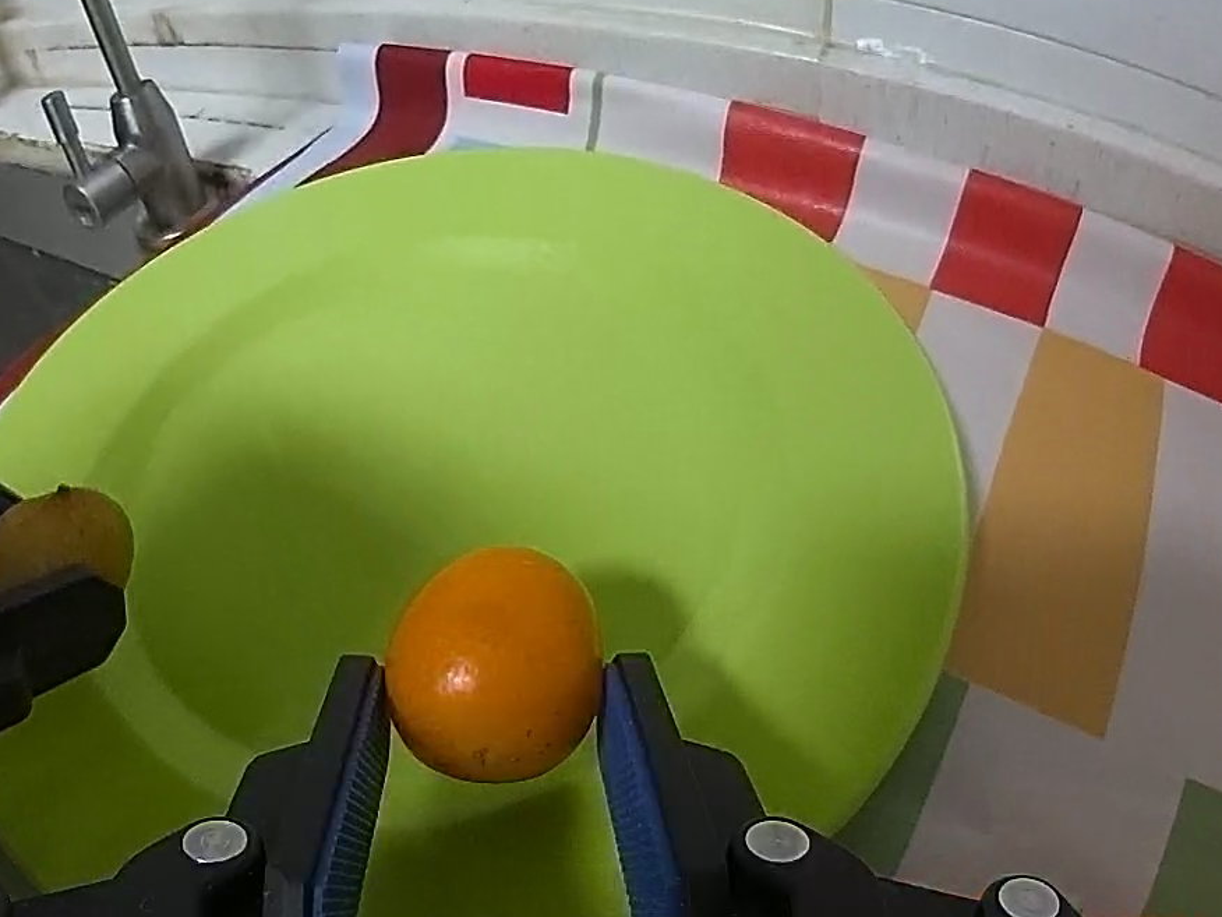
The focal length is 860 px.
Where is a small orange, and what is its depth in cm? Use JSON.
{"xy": [491, 656], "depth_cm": 10.9}
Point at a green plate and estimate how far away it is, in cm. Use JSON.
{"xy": [592, 360], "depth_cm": 19.6}
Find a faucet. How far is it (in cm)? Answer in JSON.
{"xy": [149, 165], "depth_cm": 28.9}
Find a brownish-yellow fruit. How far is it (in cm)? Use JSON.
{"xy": [57, 531], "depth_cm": 13.3}
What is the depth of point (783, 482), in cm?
15.9
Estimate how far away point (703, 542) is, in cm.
15.6
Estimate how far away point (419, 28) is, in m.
0.285
